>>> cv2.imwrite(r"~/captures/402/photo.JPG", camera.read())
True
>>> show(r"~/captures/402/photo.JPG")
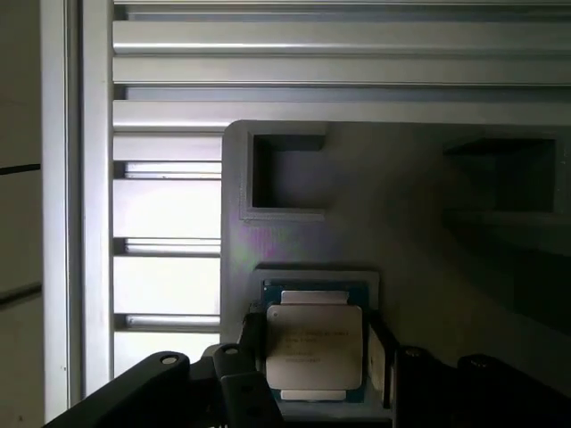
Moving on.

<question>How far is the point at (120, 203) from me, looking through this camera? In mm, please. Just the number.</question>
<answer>180</answer>
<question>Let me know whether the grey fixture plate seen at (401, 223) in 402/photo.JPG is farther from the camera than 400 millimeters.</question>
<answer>no</answer>
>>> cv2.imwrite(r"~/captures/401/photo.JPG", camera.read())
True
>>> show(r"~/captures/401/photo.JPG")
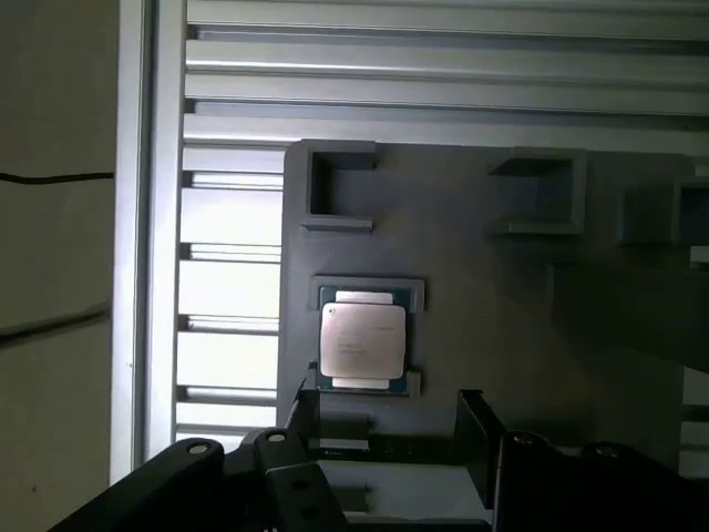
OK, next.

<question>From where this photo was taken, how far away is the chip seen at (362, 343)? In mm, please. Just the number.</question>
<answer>218</answer>
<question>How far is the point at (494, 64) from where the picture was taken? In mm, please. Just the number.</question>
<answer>233</answer>
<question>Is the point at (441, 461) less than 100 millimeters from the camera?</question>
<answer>no</answer>
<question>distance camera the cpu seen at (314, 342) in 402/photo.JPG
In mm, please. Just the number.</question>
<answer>154</answer>
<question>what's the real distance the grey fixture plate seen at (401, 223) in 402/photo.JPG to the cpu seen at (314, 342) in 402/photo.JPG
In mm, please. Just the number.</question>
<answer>70</answer>
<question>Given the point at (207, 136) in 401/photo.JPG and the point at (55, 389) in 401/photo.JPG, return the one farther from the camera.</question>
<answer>point at (55, 389) in 401/photo.JPG</answer>
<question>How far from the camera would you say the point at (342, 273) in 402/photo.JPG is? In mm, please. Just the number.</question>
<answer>166</answer>
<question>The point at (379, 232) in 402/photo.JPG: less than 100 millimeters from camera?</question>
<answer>no</answer>
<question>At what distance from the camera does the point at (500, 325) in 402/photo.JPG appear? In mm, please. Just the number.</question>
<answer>173</answer>
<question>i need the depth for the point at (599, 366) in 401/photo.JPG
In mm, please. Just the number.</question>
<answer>233</answer>
